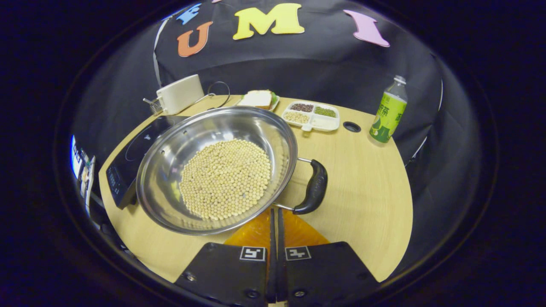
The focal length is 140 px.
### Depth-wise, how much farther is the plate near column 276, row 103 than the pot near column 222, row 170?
21.5 centimeters

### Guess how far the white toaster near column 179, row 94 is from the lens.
43.6 centimeters

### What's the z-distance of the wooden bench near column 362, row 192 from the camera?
19.2 centimeters

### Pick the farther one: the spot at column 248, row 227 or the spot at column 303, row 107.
the spot at column 303, row 107

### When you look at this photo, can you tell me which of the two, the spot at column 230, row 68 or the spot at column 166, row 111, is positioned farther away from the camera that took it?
the spot at column 230, row 68

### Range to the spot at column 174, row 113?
46.3 centimeters

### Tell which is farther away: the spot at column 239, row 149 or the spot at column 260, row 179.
the spot at column 239, row 149

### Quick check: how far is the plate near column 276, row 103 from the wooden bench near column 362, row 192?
38.8 centimeters

